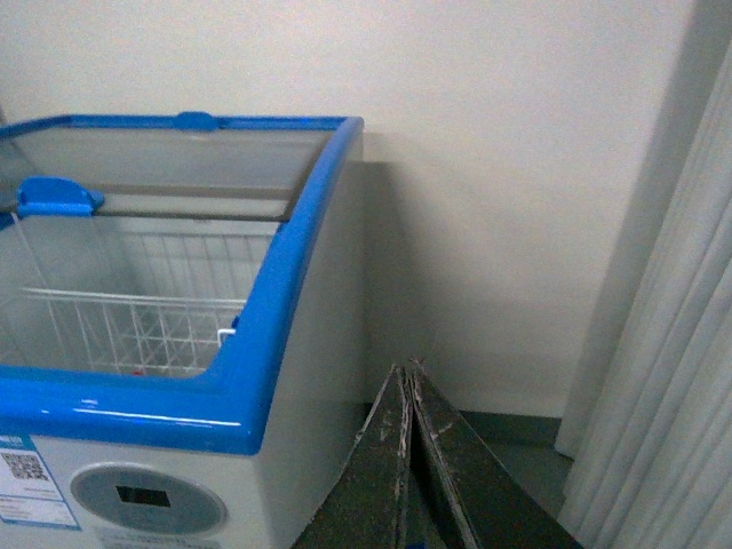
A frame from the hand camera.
lens-to-spot at pixel x=240, y=135 distance:
69 centimeters
foreground pick, the spot at pixel x=283, y=294 vs the pale curtain @ x=669, y=344:
the spot at pixel x=283, y=294
greater camera distance (the spot at pixel x=251, y=439, the spot at pixel x=376, y=165):
the spot at pixel x=376, y=165
the spot at pixel x=700, y=356 depth (from camera):
56 centimeters
